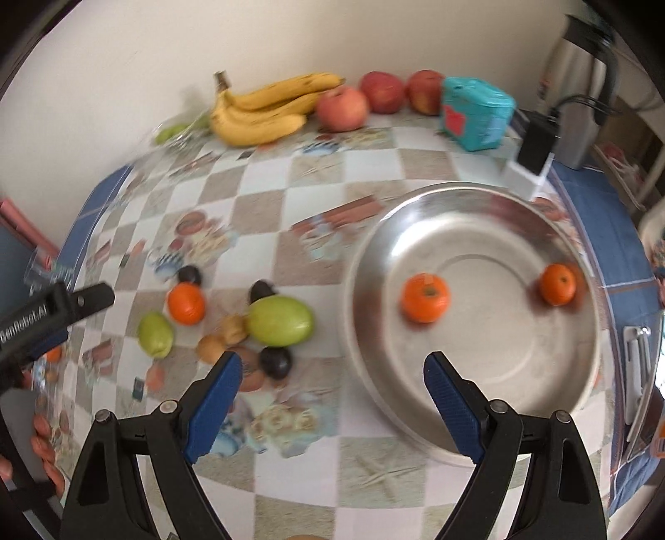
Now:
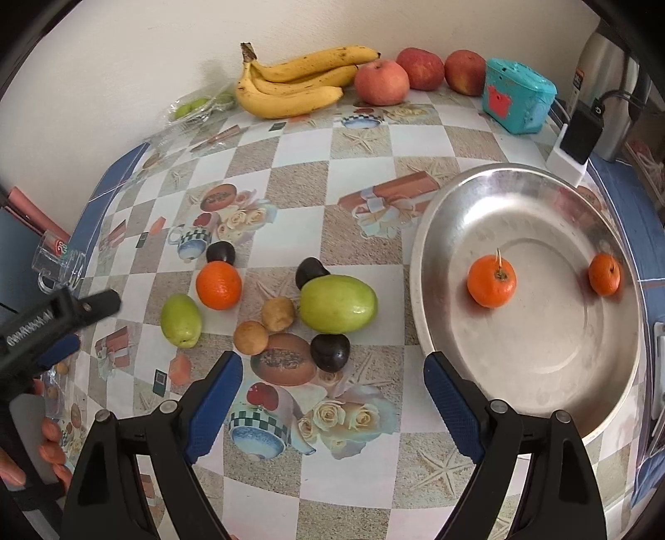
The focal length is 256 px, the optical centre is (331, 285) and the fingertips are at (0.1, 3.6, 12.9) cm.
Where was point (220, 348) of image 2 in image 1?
[189, 358]
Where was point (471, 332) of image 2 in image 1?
[407, 346]
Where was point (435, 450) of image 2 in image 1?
[374, 453]
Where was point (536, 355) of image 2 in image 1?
[478, 366]
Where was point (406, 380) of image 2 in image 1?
[344, 388]
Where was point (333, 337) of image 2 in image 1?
[277, 349]
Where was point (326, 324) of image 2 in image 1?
[268, 337]
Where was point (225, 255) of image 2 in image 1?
[193, 276]
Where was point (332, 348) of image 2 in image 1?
[277, 359]
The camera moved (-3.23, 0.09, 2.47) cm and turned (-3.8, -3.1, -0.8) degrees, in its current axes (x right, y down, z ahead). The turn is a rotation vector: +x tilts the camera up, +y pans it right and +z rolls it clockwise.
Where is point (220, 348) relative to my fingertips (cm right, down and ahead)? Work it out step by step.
Match in image 1: (189, 358)
Lens distortion: too large to triangulate
Estimated depth: about 19.5 cm
Right of the camera: about -9.2 cm
Down from the camera: about 5.3 cm
Offset = (right, down, depth) - fingertips = (-9.2, 5.3, 19.5) - (0.1, 3.6, 12.9) = (-9.3, 1.7, 6.6) cm
Between the fingers? no
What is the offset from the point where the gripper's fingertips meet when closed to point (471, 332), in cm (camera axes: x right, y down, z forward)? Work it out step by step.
Match in image 1: (407, 346)
Lens distortion: too large to triangulate
Estimated depth: about 15.9 cm
Right of the camera: about 10.0 cm
Down from the camera: about 3.3 cm
Offset = (right, down, depth) - fingertips = (10.0, 3.3, 15.9) - (0.1, 3.6, 12.9) = (9.9, -0.3, 3.0) cm
Between the fingers? no
